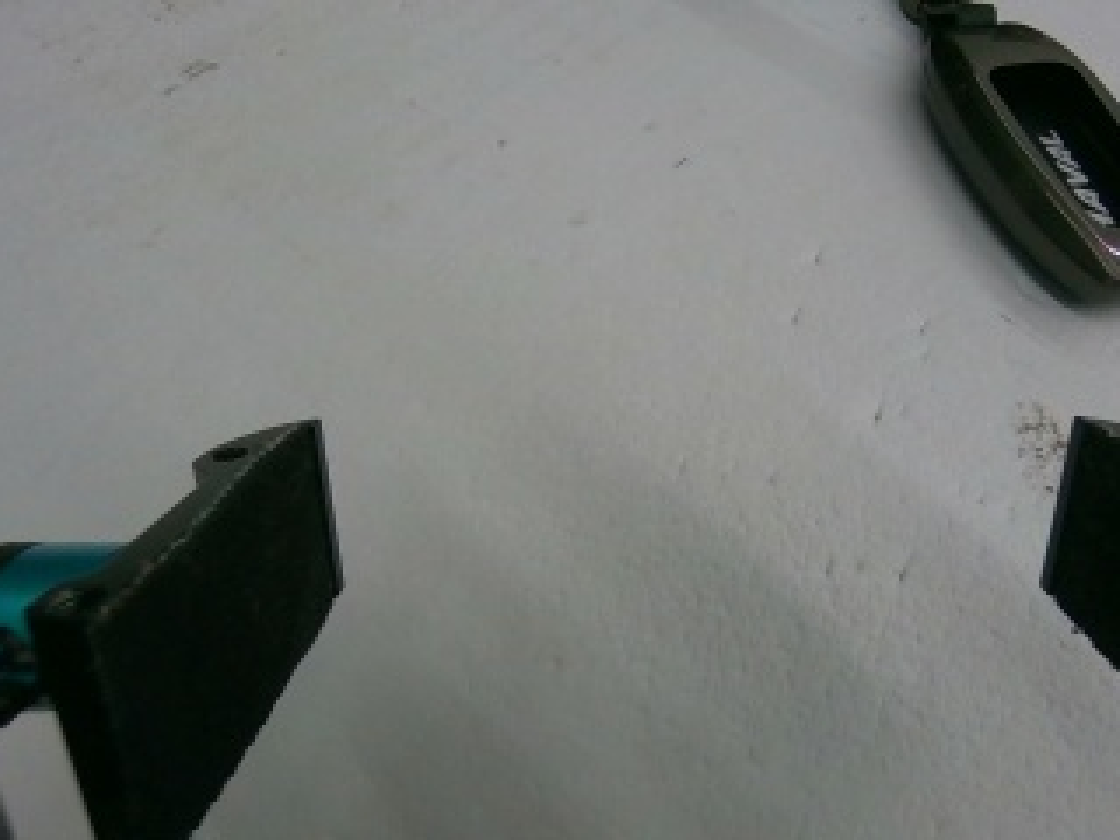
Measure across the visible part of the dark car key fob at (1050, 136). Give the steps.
Actual size ~ 4.0 cm
Edges: (979, 187), (1110, 95)
Size in pixels = sqrt((1110 - 979)**2 + (187 - 95)**2) = 160 px
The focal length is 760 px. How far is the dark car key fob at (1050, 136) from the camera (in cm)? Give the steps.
Depth = focal length * actual size / size in pixels = 760 * 4.0 / 160 = 19.0 cm
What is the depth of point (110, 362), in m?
0.150
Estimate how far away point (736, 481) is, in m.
0.145
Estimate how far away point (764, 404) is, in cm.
15.4
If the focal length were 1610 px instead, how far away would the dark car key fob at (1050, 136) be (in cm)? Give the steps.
Depth = focal length * actual size / size in pixels = 1610 * 4.0 / 160 = 40.2 cm
